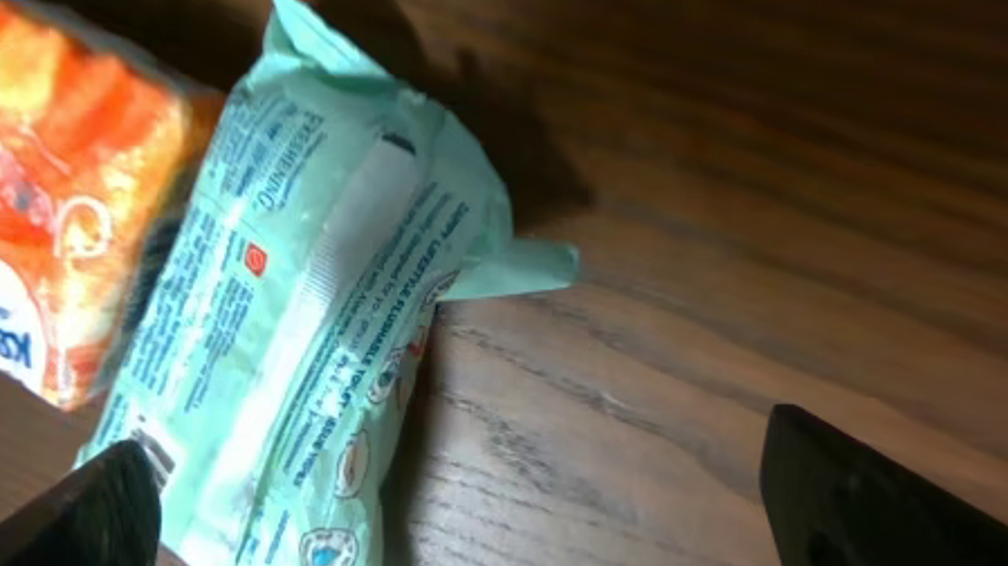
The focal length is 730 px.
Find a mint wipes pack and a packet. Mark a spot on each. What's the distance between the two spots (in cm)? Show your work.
Mint wipes pack: at (346, 227), depth ≈ 12.7 cm
Packet: at (77, 133), depth ≈ 14.2 cm
Gap across the image ≈ 5.7 cm
Depth gap = 14.2 - 12.7 = 1.5 cm
Total distance = √(gap across the image² + depth gap²) = √(5.7² + 1.5²) = 5.9 cm
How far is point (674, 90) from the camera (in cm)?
14.3
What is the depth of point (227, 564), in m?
0.139
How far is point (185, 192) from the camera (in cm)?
14.8
